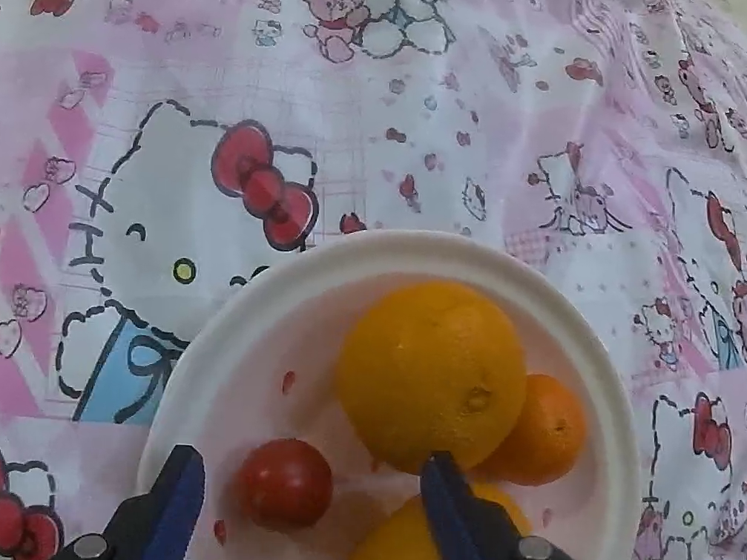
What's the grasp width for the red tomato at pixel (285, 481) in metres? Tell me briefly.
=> I'd estimate 0.029 m.
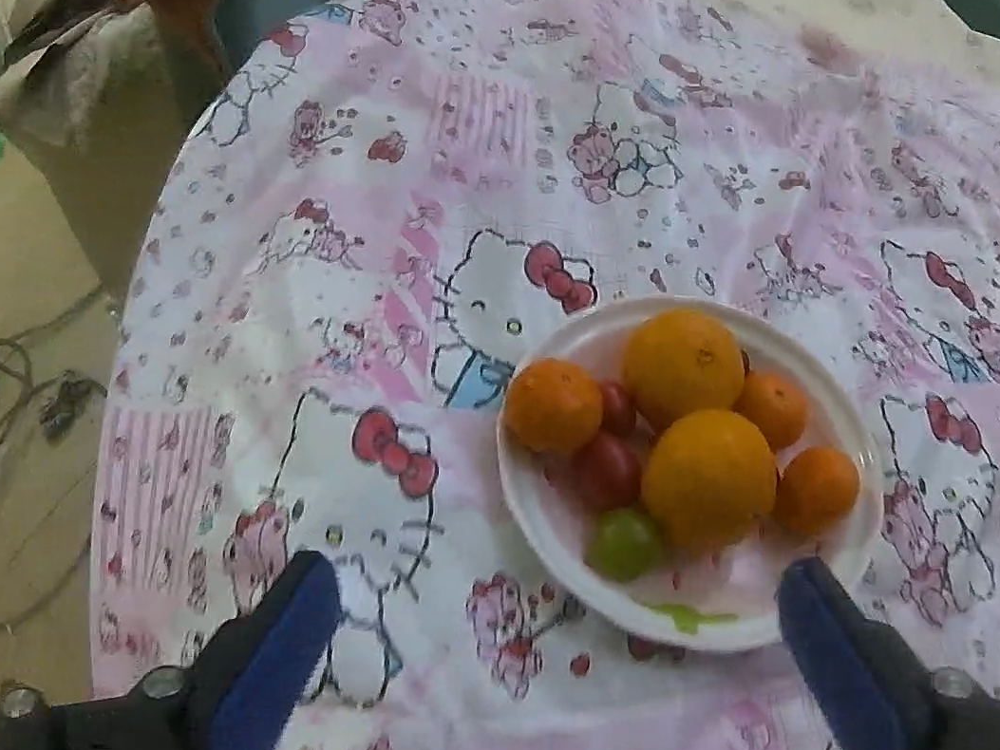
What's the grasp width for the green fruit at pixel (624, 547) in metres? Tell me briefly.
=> I'd estimate 0.034 m.
